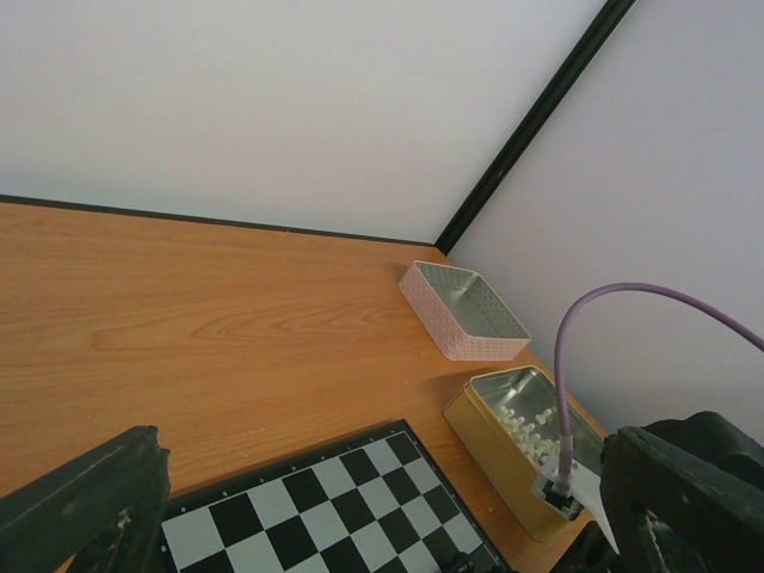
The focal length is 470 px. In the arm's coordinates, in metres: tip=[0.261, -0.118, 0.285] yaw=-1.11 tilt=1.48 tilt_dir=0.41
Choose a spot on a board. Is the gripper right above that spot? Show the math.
Board: at (362, 504)
Where the gripper would land: below the image
Gap right in the image ≈ 0.122 m
Gap up in the image ≈ 0.183 m
Image right, in the arm's axes = (cos(yaw), sin(yaw)) = (cos(-1.11), sin(-1.11)) = (0.445, -0.896)
Image up, in the arm's axes = (-sin(yaw), cos(yaw)) = (0.896, 0.445)
Move = gap right × image right + gap up × image up = 0.122 × (0.445, -0.896) + 0.183 × (0.896, 0.445) = (0.218, -0.028) m
Target = tip + move = (0.261, -0.118) + (0.218, -0.028) = (0.479, -0.146) m
Length of the move = √(0.218² + (-0.028)²) = 0.220 m
Lined up (within 0.02 m)? 0.220 ≥ 0.02, so no
